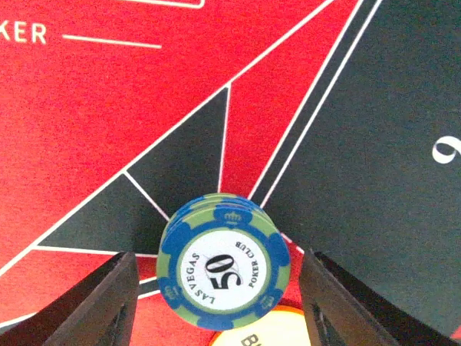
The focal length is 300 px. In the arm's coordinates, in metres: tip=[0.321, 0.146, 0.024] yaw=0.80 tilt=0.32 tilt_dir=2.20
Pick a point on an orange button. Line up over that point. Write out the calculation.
Orange button: pixel (271, 335)
Spot straight below the gripper: (218, 269)
Error right in the picture ≈ 0.019 m
Error up in the picture ≈ -0.028 m
Picture right, in the arm's axes = (cos(yaw), sin(yaw)) = (cos(0.80), sin(0.80)) = (0.697, 0.717)
Picture up, in the arm's axes = (-sin(yaw), cos(yaw)) = (-0.717, 0.697)
Move = error right * picture right + error up * picture up = 0.019 * (0.697, 0.717) + (-0.028) * (-0.717, 0.697) = (0.033, -0.006) m
Goal = tip + move = (0.321, 0.146) + (0.033, -0.006) = (0.354, 0.140) m
Length of the move = sqrt(0.033^2 + (-0.006)^2) = 0.034 m
Lined up before moving (within 0.02 m)? 0.034 >= 0.02, so no
